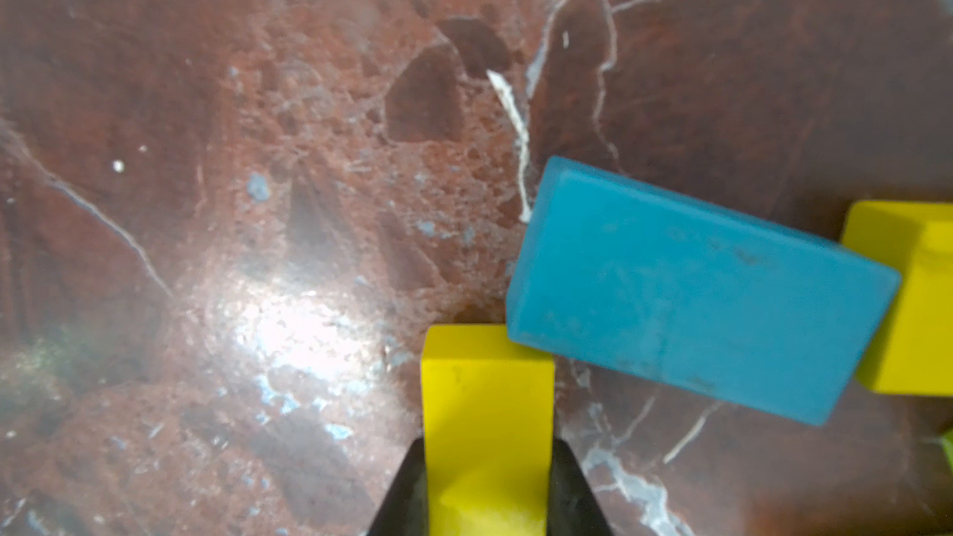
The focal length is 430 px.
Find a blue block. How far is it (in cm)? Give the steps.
Pixel: (662, 287)
Opposite edges: (673, 384), (727, 209)
Span in the image = sqrt((727 - 673)**2 + (384 - 209)**2) = 183 px
Real span ~ 3.0 cm
Depth = focal length * real span / span in the image = 430 * 3.0 / 183 = 7.0 cm
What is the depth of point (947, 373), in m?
0.07
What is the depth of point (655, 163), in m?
0.08
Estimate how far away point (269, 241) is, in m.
0.09
